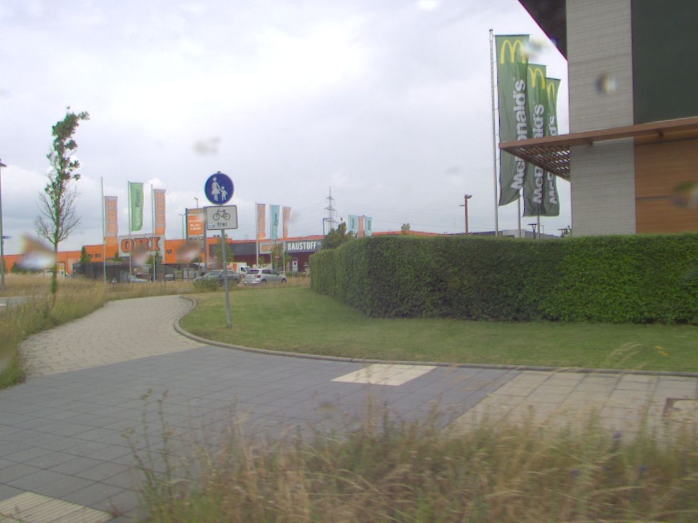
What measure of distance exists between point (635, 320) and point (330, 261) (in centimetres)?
1187

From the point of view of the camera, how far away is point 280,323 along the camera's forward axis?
12549 millimetres

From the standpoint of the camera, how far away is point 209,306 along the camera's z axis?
1714cm

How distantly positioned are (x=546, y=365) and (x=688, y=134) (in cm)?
1060

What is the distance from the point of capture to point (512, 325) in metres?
10.8

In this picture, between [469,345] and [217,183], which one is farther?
[217,183]

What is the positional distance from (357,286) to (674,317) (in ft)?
23.1

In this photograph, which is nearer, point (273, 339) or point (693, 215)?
point (273, 339)

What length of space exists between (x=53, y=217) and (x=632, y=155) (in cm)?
1695

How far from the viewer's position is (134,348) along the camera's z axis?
32.9 feet

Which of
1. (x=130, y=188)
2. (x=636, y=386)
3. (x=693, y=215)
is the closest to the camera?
(x=636, y=386)

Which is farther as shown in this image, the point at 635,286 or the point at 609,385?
the point at 635,286

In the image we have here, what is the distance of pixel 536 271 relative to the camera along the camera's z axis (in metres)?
10.9

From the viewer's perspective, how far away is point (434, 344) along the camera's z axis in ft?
29.7

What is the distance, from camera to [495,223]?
81.3 feet

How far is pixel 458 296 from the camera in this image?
11956 millimetres

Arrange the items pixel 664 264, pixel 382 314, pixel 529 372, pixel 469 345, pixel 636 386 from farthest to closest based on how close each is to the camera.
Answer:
pixel 382 314 → pixel 664 264 → pixel 469 345 → pixel 529 372 → pixel 636 386

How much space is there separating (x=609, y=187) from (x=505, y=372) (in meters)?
10.5

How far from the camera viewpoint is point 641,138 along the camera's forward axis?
1536cm

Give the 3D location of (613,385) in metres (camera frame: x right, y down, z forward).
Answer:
(2.64, 1.19, 6.05)

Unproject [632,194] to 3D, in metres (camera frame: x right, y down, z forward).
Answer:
(7.19, -1.62, 15.46)

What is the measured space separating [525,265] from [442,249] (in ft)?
5.45

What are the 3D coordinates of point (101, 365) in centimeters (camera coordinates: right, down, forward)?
(-345, 140, 856)
